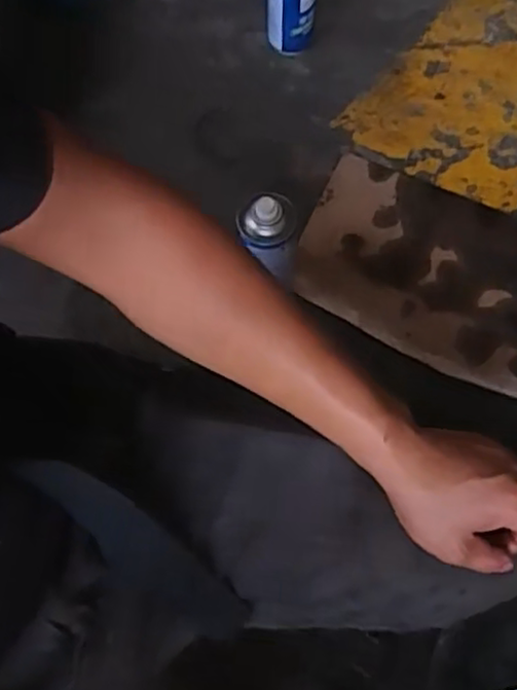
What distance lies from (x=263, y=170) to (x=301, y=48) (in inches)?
8.36

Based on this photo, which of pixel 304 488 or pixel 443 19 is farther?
pixel 443 19

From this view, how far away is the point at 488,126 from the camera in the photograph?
95.8 cm

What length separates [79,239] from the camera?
0.379m

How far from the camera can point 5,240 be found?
375 millimetres

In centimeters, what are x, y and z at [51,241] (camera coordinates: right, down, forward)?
(-11.1, -5.6, 37.9)

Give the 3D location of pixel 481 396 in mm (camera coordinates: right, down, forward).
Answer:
(263, 60, 818)

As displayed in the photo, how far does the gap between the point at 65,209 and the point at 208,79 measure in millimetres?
707

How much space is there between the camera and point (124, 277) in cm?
40.5

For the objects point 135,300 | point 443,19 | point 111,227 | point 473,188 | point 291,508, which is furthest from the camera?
point 443,19

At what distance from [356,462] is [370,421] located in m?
0.040

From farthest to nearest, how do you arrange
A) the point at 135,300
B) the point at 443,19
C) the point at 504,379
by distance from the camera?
the point at 443,19 → the point at 504,379 → the point at 135,300

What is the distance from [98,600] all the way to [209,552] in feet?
0.249

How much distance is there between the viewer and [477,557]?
48.1 cm

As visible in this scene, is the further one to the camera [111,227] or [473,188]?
[473,188]

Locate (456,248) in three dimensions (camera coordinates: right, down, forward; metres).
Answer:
(0.255, -0.124, 0.888)

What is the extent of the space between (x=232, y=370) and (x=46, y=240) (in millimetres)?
146

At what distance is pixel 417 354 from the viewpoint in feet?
2.783

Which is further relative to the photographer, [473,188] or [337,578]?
[473,188]

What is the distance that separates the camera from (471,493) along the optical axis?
0.457 metres

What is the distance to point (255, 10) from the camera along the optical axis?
1.066m

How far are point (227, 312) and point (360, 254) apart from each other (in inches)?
19.80

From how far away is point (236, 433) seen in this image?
1.603ft
